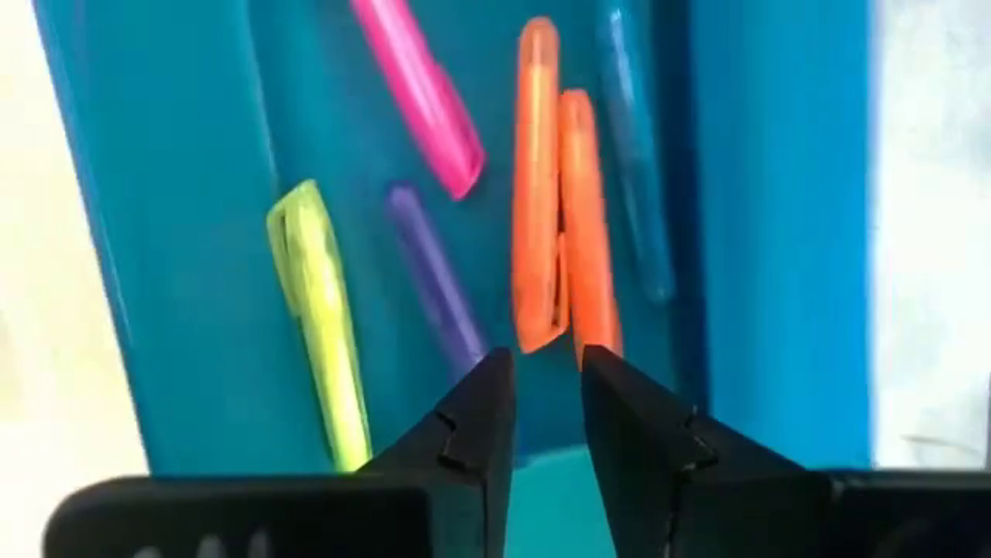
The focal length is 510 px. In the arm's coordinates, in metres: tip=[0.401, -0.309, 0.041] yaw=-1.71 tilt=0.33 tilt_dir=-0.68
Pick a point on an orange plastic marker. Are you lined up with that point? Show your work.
Orange plastic marker: pixel (538, 234)
Spot straight below the gripper: (525, 340)
Offset right in the picture ≈ 0.003 m
Offset up in the picture ≈ 0.028 m
Picture right, in the arm's axes = (cos(yaw), sin(yaw)) = (cos(-1.71), sin(-1.71)) = (-0.139, -0.990)
Picture up, in the arm's axes = (-sin(yaw), cos(yaw)) = (0.990, -0.139)
Move = offset right × picture right + offset up × picture up = 0.003 × (-0.139, -0.990) + 0.028 × (0.990, -0.139) = (0.027, -0.007) m
Target = tip + move = (0.401, -0.309) + (0.027, -0.007) = (0.428, -0.316) m
Distance to move = √(0.027² + (-0.007)²) = 0.028 m
Lined up (within 0.02 m)? 0.028 ≥ 0.02, so no
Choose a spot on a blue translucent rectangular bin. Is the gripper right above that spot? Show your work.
Blue translucent rectangular bin: pixel (225, 99)
Spot straight below the gripper: (525, 340)
Offset right in the picture ≈ -0.071 m
Offset up in the picture ≈ 0.059 m
Picture right, in the arm's axes = (cos(yaw), sin(yaw)) = (cos(-1.71), sin(-1.71)) = (-0.139, -0.990)
Picture up, in the arm's axes = (-sin(yaw), cos(yaw)) = (0.990, -0.139)
Move = offset right × picture right + offset up × picture up = -0.071 × (-0.139, -0.990) + 0.059 × (0.990, -0.139) = (0.068, 0.062) m
Target = tip + move = (0.401, -0.309) + (0.068, 0.062) = (0.469, -0.247) m
Distance to move = √(0.068² + 0.062²) = 0.092 m
Lined up (within 0.02 m)? 0.092 ≥ 0.02, so no
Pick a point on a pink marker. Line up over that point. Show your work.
Pink marker: pixel (438, 121)
Spot straight below the gripper: (525, 340)
Offset right in the picture ≈ -0.022 m
Offset up in the picture ≈ 0.056 m
Picture right, in the arm's axes = (cos(yaw), sin(yaw)) = (cos(-1.71), sin(-1.71)) = (-0.139, -0.990)
Picture up, in the arm's axes = (-sin(yaw), cos(yaw)) = (0.990, -0.139)
Move = offset right × picture right + offset up × picture up = -0.022 × (-0.139, -0.990) + 0.056 × (0.990, -0.139) = (0.058, 0.014) m
Target = tip + move = (0.401, -0.309) + (0.058, 0.014) = (0.459, -0.295) m
Distance to move = √(0.058² + 0.014²) = 0.060 m
Lined up before moving (within 0.02 m)? 0.060 ≥ 0.02, so no
